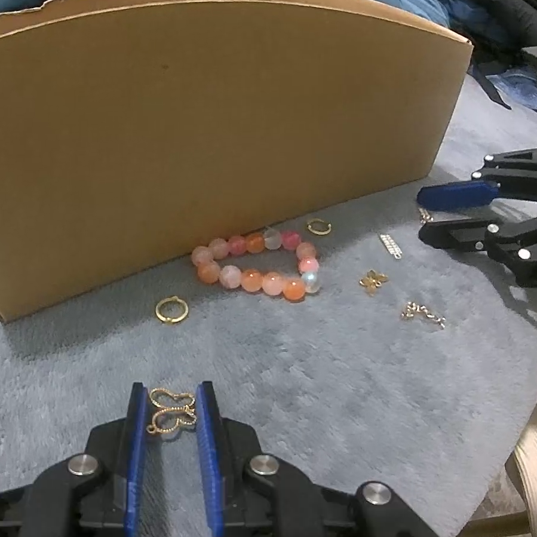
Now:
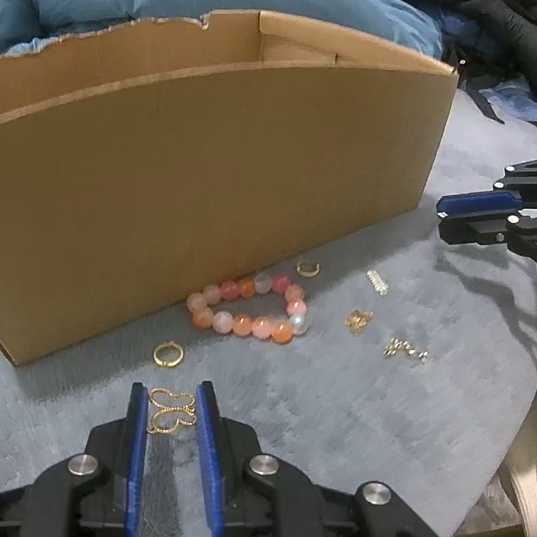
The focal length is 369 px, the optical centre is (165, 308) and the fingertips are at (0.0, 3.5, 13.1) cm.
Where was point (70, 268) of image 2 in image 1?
[66, 212]
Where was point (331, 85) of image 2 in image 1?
[344, 42]
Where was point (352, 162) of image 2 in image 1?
[369, 121]
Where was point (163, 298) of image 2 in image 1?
[166, 252]
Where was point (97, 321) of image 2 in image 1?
[94, 272]
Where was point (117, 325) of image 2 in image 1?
[116, 278]
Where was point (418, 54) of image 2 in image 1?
[431, 23]
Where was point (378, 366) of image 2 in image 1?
[395, 328]
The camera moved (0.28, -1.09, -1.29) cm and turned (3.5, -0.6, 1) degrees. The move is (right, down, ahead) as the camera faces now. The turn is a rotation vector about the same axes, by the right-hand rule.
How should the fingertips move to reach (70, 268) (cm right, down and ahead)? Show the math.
Match in image 1: (66, 212)
Lens distortion: too large to triangulate
Depth ≈ 13.7 cm
Right of the camera = (x - centre x) · depth / focal length = (70 - 165) · 13.7 / 369 = -3.5 cm
Down from the camera = (y - centre y) · depth / focal length = (268 - 308) · 13.7 / 369 = -1.5 cm
From the fingertips = (right, down, depth) - fingertips = (-3.5, -1.5, 13.7) - (0.0, 3.5, 13.1) = (-3.5, -5.0, 0.6) cm
Would closing now pinch that exact spot? no
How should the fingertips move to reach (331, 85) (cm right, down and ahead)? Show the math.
Match in image 1: (344, 42)
Lens distortion: too large to triangulate
Depth ≈ 11.7 cm
Right of the camera ≈ 6.6 cm
Down from the camera ≈ -9.0 cm
From the fingertips = (right, down, depth) - fingertips = (6.6, -9.0, 11.7) - (0.0, 3.5, 13.1) = (6.6, -12.5, -1.4) cm
Would closing now pinch that exact spot? no
